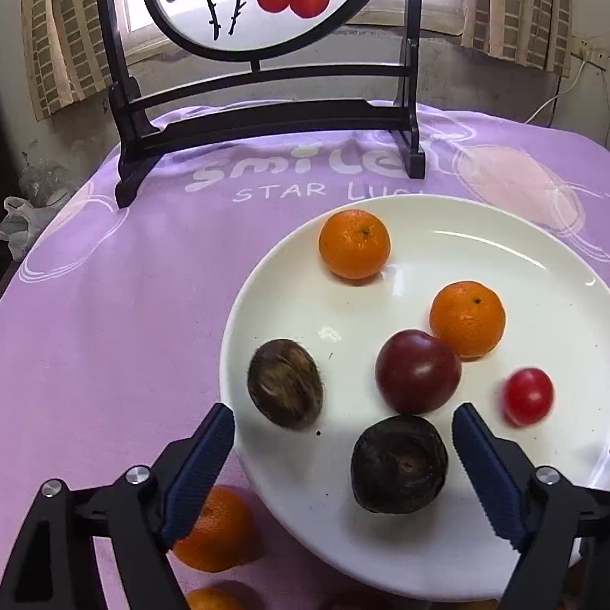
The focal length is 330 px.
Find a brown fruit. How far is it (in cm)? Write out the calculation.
Location: (284, 383)
Edge pixels: (246, 384), (322, 384)
Size in pixels = 322 - 246 = 76 px
Physical size ~ 3.7 cm
Distance = focal length * physical size / size in pixels = 330 * 3.7 / 76 = 16.1 cm
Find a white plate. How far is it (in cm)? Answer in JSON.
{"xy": [590, 313], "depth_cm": 18.9}
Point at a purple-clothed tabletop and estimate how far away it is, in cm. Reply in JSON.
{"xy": [95, 313], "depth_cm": 20.7}
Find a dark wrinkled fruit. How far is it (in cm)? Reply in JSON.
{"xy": [400, 465], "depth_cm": 12.8}
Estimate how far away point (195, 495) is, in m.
0.08
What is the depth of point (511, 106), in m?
0.80
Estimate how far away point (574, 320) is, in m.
0.20
